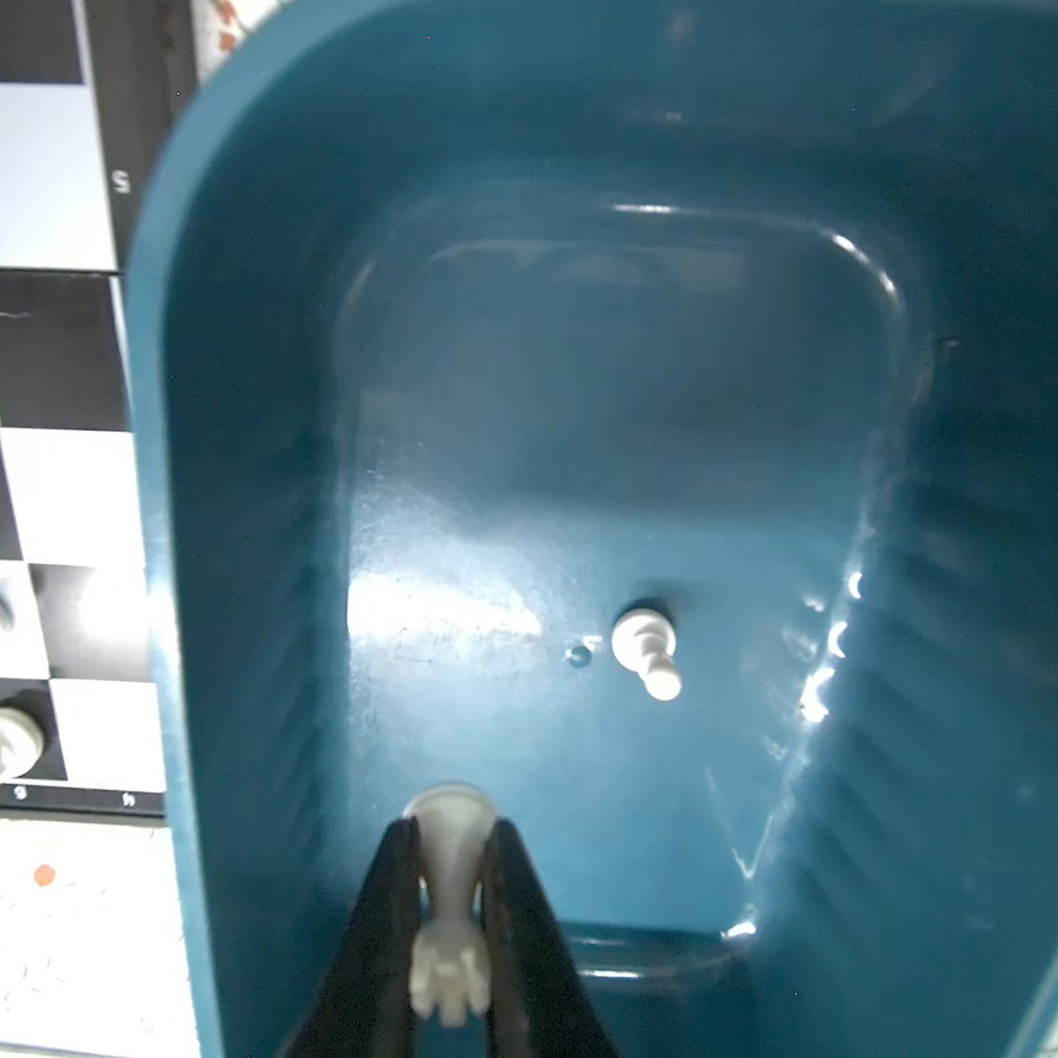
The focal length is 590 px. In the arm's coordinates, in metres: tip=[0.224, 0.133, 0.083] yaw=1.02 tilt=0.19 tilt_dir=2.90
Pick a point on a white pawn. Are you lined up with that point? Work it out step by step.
White pawn: at (647, 652)
Where the gripper would land: (449, 853)
Offset right in the image ≈ 0.046 m
Offset up in the image ≈ 0.004 m
Image right, in the arm's axes = (cos(yaw), sin(yaw)) = (cos(1.02), sin(1.02)) = (0.523, 0.852)
Image up, in the arm's axes = (-sin(yaw), cos(yaw)) = (-0.852, 0.523)
Move = offset right * image right + offset up * image up = 0.046 * (0.523, 0.852) + 0.004 * (-0.852, 0.523) = (0.021, 0.041) m
Goal = tip + move = (0.224, 0.133) + (0.021, 0.041) = (0.245, 0.174) m
Distance to move = sqrt(0.021^2 + 0.041^2) = 0.046 m
Lined up (within 0.02 m)? 0.046 >= 0.02, so no
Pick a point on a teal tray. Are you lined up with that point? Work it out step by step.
Teal tray: at (1012, 457)
Where the gripper would land: (449, 853)
Offset right in the image ≈ 0.110 m
Offset up in the image ≈ 0.052 m
Image right, in the arm's axes = (cos(yaw), sin(yaw)) = (cos(1.02), sin(1.02)) = (0.523, 0.852)
Image up, in the arm's axes = (-sin(yaw), cos(yaw)) = (-0.852, 0.523)
Move = offset right * image right + offset up * image up = 0.110 * (0.523, 0.852) + 0.052 * (-0.852, 0.523) = (0.013, 0.121) m
Goal = tip + move = (0.224, 0.133) + (0.013, 0.121) = (0.237, 0.254) m
Distance to move = sqrt(0.013^2 + 0.121^2) = 0.122 m
Lined up (within 0.02 m)? 0.122 >= 0.02, so no
